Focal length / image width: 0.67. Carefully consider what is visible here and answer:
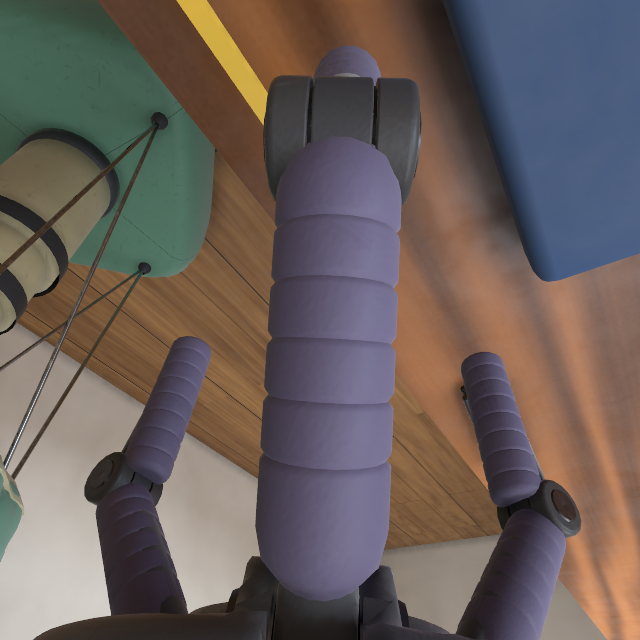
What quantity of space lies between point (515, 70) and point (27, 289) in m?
0.678

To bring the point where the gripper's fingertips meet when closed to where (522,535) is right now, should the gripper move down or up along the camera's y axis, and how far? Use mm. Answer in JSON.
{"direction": "down", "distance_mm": 60}

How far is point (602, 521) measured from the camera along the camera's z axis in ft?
1.467

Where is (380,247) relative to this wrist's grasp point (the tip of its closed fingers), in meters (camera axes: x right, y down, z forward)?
(0.000, 0.002, -0.090)

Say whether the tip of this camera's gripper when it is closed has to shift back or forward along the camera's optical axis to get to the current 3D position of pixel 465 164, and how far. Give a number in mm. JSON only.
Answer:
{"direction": "forward", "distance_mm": 53}

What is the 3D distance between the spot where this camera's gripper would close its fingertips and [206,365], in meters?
0.053

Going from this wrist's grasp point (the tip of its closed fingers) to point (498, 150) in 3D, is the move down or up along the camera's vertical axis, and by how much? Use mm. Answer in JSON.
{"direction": "up", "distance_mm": 51}

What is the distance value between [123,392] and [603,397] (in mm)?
1707

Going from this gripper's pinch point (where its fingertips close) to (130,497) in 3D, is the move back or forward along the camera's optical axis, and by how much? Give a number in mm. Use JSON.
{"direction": "back", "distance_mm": 22}

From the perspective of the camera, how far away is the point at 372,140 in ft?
0.148

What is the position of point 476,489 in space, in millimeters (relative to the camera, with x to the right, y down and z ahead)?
(767, 831, 2138)

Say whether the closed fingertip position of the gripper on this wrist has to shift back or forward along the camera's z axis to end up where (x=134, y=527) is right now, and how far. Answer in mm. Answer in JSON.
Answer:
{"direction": "back", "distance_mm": 31}

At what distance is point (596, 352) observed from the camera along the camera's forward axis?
265 mm

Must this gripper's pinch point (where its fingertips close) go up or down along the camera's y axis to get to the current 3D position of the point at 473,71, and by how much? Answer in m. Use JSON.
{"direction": "up", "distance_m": 0.069}

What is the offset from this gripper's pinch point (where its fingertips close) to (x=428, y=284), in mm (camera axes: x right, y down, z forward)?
(53, -10, 102)

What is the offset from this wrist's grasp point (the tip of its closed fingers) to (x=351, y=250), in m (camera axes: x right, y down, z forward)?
(-0.002, 0.003, -0.091)

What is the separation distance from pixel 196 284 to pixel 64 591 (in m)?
0.986

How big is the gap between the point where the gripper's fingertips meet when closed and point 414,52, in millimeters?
95

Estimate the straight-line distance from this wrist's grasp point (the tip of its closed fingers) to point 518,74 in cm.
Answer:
8.6

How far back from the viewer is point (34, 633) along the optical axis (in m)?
1.190
